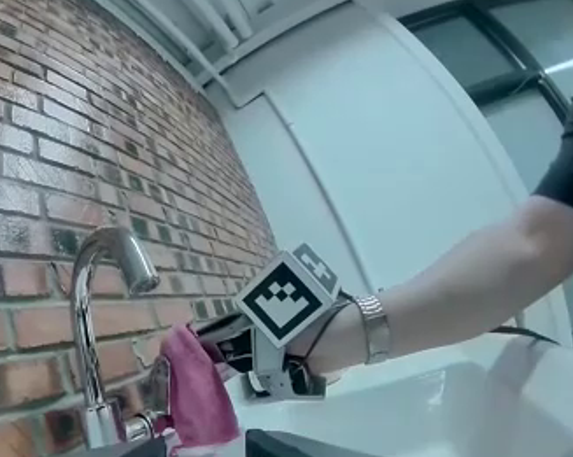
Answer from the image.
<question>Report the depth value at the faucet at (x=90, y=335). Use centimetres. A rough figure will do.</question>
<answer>19</answer>
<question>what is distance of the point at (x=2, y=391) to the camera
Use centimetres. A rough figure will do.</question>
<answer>12</answer>
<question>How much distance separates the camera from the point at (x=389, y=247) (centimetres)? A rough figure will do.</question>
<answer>148</answer>
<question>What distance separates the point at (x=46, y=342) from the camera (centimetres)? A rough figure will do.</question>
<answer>20</answer>
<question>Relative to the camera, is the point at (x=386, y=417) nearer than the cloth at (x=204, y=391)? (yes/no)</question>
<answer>No</answer>
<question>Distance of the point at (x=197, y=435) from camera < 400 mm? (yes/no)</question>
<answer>Yes</answer>
